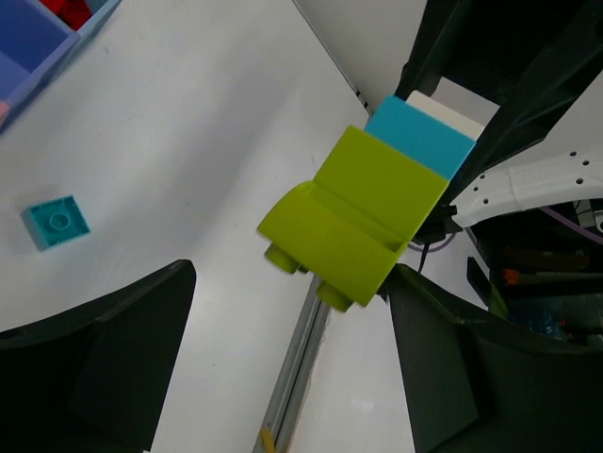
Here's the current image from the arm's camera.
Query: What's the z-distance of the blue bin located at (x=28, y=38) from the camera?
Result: 26 cm
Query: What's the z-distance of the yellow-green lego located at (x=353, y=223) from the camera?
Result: 9 cm
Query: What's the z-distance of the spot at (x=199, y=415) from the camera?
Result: 34 cm
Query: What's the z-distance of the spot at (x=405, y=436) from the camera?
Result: 58 cm
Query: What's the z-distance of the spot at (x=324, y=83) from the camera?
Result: 62 cm
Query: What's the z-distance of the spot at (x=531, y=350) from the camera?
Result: 6 cm
